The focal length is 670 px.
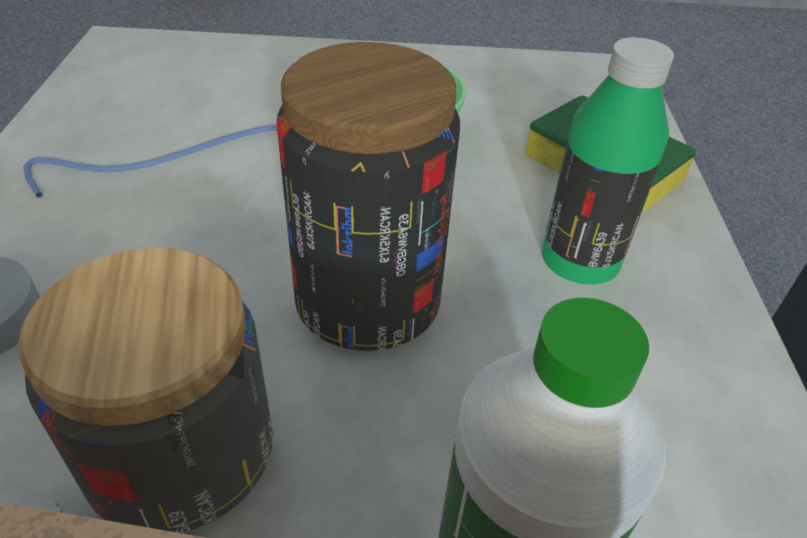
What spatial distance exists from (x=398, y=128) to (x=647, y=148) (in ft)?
0.497

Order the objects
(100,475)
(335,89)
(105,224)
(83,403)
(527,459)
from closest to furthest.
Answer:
(527,459) < (83,403) < (100,475) < (335,89) < (105,224)

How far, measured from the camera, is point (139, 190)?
1.553 feet

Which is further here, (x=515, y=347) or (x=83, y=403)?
(x=515, y=347)

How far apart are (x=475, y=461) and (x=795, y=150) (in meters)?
2.469

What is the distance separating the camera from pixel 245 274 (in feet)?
1.369

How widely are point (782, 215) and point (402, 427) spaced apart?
6.613ft

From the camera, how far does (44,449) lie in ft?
1.067

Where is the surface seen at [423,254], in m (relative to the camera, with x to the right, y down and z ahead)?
(0.010, -0.007, 0.334)

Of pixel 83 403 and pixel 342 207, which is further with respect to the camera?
pixel 342 207

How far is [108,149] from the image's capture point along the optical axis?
20.00 inches

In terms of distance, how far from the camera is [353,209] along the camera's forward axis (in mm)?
302

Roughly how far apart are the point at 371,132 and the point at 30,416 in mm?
226

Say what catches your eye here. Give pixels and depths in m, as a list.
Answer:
- jar [367,189]: 0.293 m

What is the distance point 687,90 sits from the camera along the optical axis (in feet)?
8.302

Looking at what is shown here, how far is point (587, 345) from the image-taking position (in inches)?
7.33

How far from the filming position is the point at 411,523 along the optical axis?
306 millimetres

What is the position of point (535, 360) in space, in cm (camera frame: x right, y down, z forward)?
(3.8, 2.6, 19.5)
